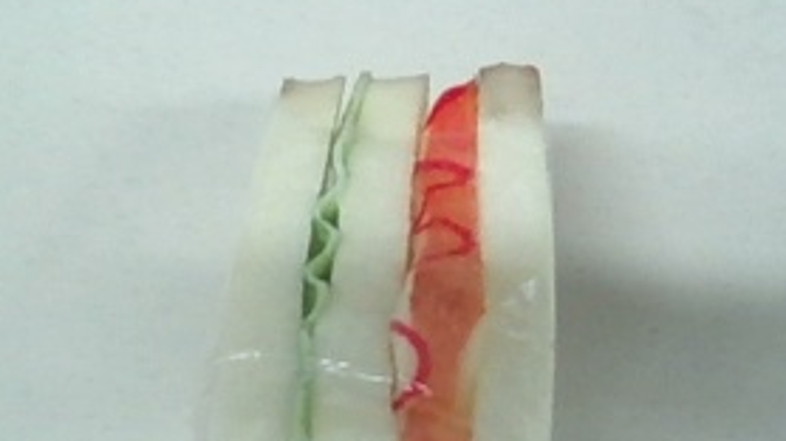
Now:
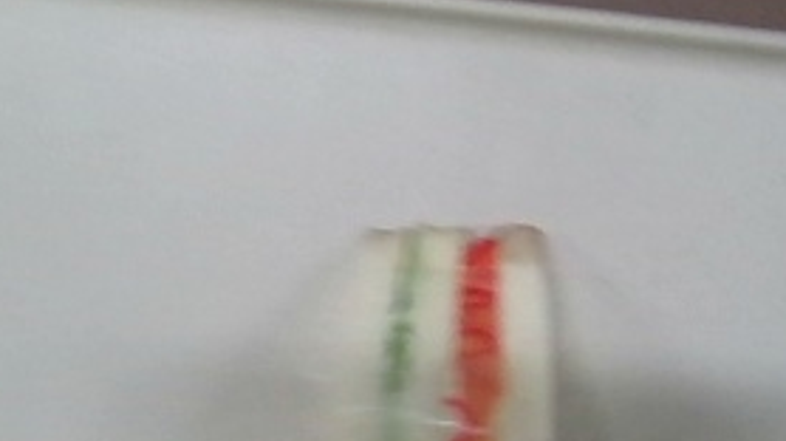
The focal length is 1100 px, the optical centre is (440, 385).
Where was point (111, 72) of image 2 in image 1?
out of view
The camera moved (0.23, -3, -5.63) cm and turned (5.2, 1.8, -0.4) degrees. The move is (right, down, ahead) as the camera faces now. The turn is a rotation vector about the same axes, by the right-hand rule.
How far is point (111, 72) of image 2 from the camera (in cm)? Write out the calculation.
Match in image 1: out of view, so can't triangulate
Depth by eye ≈ 28.6 cm
